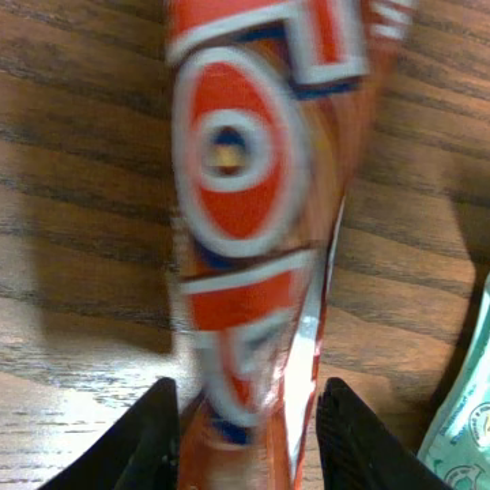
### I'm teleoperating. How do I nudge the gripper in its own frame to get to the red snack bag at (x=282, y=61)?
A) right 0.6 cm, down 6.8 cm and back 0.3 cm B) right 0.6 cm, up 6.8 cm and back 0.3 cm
B)

